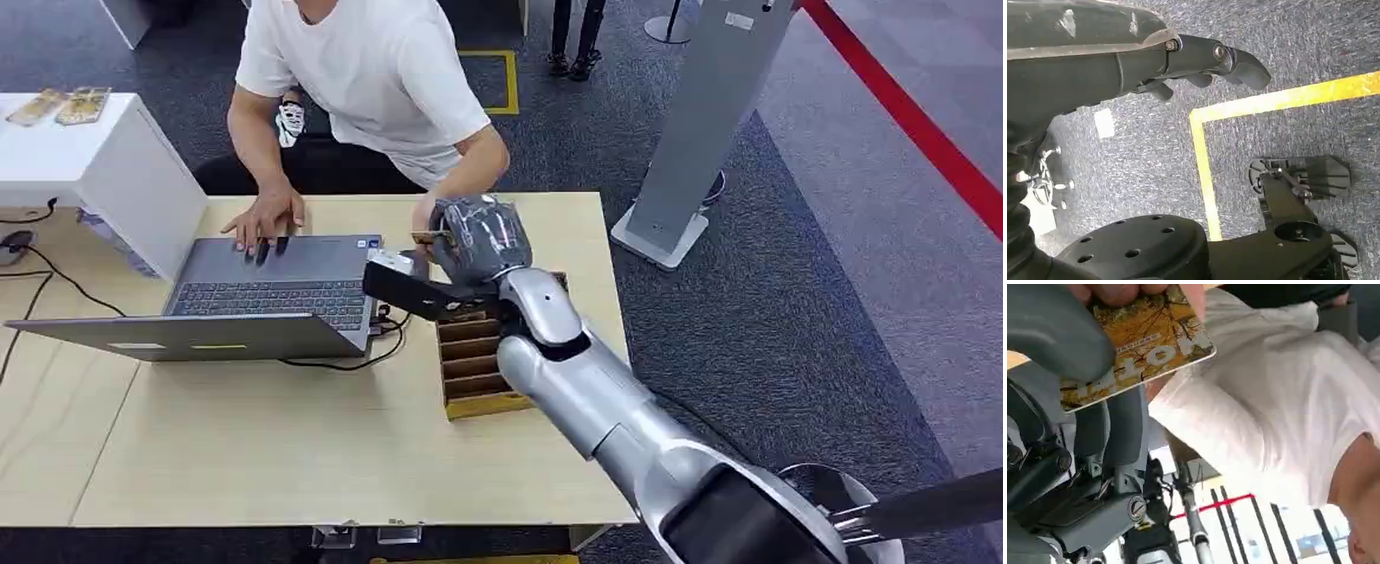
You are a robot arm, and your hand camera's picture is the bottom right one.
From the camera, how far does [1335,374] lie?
25.99 inches

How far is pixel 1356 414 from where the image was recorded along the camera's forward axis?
2.150 feet

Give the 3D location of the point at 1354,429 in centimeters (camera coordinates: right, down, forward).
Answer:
(28.0, 1.1, 64.9)

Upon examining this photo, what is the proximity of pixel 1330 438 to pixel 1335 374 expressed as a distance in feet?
0.381

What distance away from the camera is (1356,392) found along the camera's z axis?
66.4cm

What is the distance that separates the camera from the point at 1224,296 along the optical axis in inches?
27.93

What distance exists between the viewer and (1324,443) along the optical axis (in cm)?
63.5

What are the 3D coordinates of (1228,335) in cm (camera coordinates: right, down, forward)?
(6.8, -18.0, 72.3)

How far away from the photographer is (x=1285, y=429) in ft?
2.039

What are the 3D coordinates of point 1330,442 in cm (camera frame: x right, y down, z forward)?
(23.6, 3.3, 63.7)

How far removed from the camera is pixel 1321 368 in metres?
0.657

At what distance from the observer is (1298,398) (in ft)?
2.086

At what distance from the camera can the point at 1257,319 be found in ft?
2.384
